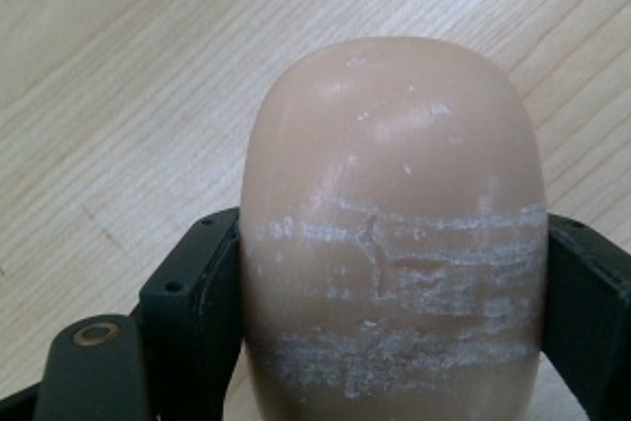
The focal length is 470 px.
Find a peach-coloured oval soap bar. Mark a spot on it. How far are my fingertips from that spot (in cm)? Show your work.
Where the fingertips would meet: at (378, 268), depth ≈ 11.4 cm
Peach-coloured oval soap bar: at (393, 218), depth ≈ 6.9 cm
Forward = object depth − fingertip depth = 6.9 − 11.4 = -4.5 cm
Right of the fingertips ≈ -0.2 cm
Down from the fingertips ≈ -1.0 cm
Distance = √(forward² + right² + down²) = √((-4.5)² + (-0.2)² + (-1.0)²) = 4.6 cm
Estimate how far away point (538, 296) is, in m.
0.078
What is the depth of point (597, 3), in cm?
12.6
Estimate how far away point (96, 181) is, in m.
0.141
